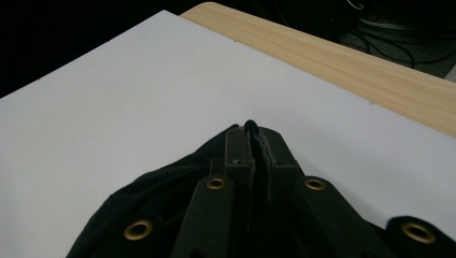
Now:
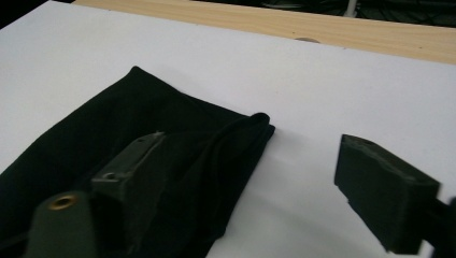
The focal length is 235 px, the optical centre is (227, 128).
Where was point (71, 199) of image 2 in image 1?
on the gripper
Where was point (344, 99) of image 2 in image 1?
out of view
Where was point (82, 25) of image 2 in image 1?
[202, 56]
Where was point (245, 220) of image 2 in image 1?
out of view
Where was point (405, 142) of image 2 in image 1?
out of view
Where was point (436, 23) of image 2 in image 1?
out of view
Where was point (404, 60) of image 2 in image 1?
out of view
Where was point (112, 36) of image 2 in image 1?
[243, 86]
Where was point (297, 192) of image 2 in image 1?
out of view
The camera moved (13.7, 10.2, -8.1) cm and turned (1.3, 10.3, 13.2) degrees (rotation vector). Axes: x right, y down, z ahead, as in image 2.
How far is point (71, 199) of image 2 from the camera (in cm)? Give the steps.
In image 1: it moves with the camera, so can't triangulate
Estimated depth: about 6.1 cm
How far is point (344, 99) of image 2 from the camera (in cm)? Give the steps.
In image 1: out of view, so can't triangulate
Estimated depth: about 20.8 cm
